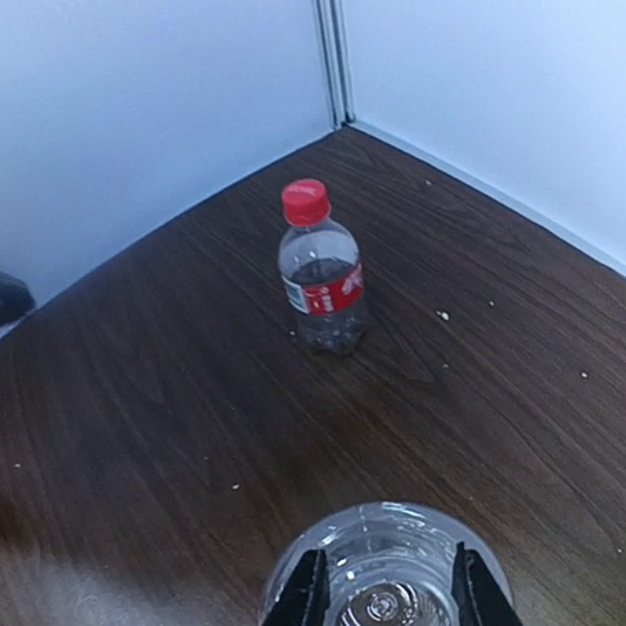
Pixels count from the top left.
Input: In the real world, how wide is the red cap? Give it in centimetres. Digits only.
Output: 2.9
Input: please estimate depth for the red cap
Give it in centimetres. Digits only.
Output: 29.5
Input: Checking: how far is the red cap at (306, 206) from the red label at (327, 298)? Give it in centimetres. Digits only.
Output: 7.5
